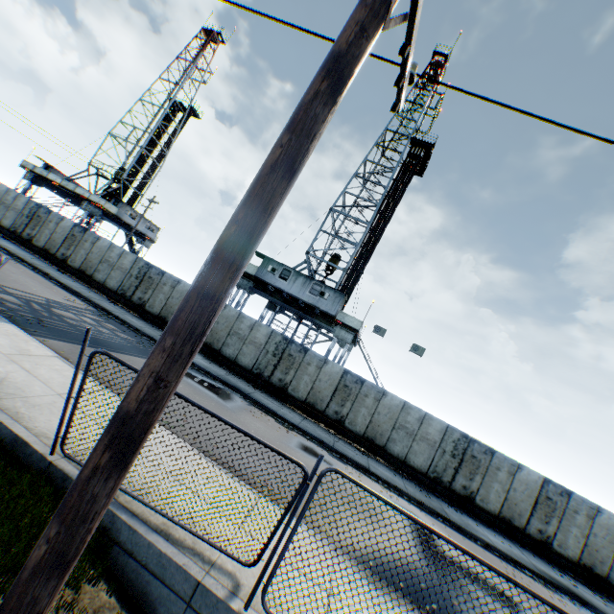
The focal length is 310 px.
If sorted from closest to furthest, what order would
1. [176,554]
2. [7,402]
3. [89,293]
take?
[176,554] < [7,402] < [89,293]

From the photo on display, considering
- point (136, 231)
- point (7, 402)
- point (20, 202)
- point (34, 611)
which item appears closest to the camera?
point (34, 611)

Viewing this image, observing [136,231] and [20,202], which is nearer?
[20,202]

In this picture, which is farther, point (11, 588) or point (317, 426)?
point (317, 426)

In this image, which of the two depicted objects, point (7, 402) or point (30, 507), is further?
point (7, 402)

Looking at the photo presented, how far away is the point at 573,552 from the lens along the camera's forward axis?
569 inches

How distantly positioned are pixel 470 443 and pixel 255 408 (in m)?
11.3

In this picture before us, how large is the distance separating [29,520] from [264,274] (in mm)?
20306

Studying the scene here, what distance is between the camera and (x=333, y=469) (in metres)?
4.30

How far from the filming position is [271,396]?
688 inches

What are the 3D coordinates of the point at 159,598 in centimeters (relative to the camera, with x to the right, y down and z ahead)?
(-202, 399, 421)

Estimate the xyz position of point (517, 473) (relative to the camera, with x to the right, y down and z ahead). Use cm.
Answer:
(1057, 836, 1541)

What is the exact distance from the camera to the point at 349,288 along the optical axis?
90.2 feet

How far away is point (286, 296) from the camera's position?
23.4 meters

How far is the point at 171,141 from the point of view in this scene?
142ft

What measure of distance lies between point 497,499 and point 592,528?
13.7 feet

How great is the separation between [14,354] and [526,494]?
2111 cm

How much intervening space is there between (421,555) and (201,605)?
7.27 meters

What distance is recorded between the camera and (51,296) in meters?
14.6

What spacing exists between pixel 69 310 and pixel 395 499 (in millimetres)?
16349

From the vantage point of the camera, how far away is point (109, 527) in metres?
4.50

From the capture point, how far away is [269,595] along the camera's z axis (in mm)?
4531

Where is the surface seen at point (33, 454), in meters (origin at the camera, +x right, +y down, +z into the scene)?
(-4.37, 2.35, 4.90)
